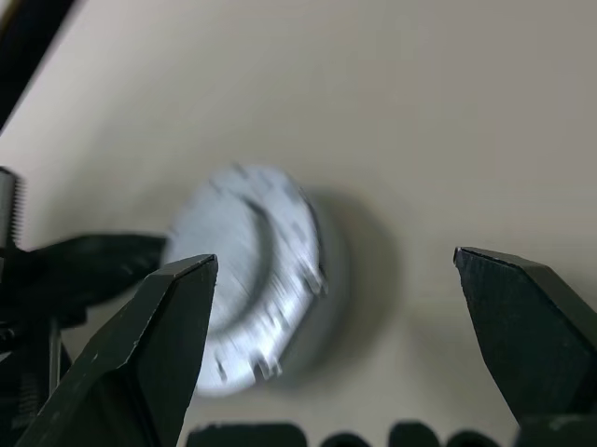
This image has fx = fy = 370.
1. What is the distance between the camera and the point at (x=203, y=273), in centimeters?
about 9.1 cm
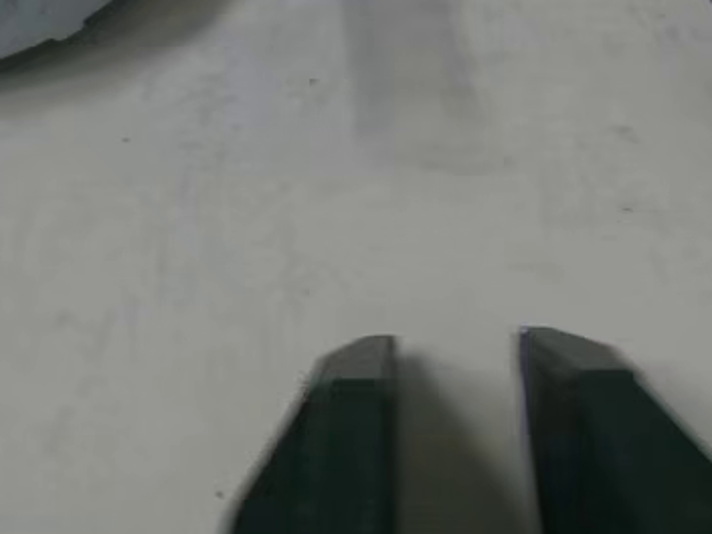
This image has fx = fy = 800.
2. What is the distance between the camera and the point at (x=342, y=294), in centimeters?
about 11.9 cm
